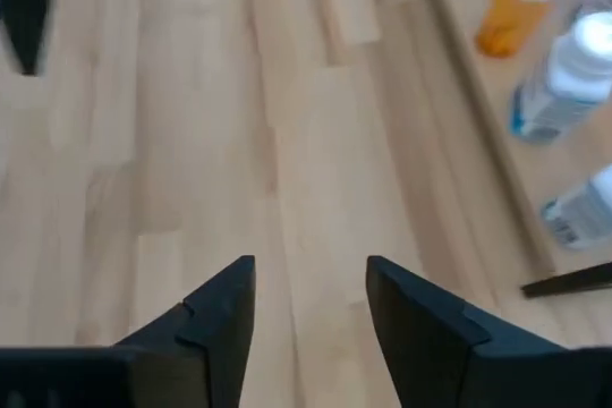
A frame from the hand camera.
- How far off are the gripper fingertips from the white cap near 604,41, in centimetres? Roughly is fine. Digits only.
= 24
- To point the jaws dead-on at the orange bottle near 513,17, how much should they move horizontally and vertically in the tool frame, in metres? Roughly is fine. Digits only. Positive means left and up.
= (-0.17, 0.09)
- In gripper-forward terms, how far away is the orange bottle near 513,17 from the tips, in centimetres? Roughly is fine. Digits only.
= 22
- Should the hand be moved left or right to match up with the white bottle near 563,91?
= right
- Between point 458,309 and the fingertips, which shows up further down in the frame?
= point 458,309
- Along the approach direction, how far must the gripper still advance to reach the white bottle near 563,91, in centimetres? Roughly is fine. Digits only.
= 15
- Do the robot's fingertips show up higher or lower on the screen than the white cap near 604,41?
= lower
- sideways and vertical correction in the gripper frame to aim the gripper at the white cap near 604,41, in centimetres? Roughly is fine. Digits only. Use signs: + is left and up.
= (-18, 7)
